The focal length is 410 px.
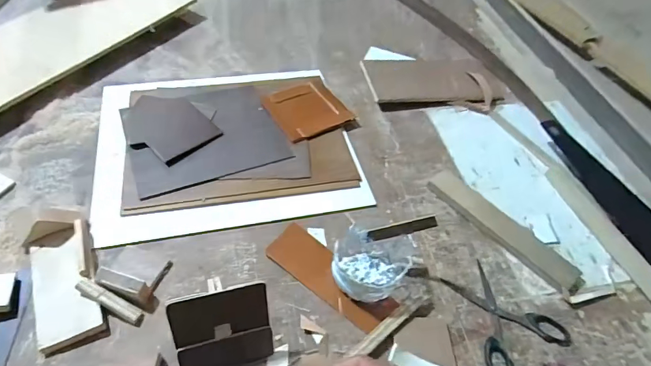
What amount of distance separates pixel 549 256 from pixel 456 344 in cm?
18.7

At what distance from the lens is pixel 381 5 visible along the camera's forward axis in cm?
99.6

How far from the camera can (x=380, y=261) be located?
548 millimetres

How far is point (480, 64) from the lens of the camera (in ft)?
2.80

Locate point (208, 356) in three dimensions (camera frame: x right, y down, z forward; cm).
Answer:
(-12.9, 19.0, 43.8)

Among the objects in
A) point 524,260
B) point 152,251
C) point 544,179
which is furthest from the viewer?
point 544,179

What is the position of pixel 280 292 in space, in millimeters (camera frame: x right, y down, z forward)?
(-59, 138, 510)

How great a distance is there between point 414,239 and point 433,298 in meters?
0.09

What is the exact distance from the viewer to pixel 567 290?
0.55m

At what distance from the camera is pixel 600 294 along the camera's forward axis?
56.7 centimetres

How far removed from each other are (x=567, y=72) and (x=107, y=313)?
0.91 metres

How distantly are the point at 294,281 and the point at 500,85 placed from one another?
583mm

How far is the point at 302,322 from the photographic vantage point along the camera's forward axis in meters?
0.49

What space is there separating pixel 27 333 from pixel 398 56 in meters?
0.77

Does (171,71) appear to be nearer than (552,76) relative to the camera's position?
Yes

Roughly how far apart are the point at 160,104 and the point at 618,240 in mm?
718

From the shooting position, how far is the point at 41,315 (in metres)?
0.44

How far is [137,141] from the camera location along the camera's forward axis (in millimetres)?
612

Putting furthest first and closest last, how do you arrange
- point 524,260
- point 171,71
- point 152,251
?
point 171,71 → point 524,260 → point 152,251

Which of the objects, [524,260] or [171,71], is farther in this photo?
[171,71]

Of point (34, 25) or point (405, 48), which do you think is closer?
point (34, 25)

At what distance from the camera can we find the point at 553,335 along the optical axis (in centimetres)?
51.2

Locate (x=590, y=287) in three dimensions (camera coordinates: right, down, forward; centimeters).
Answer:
(35.0, 13.8, 57.0)
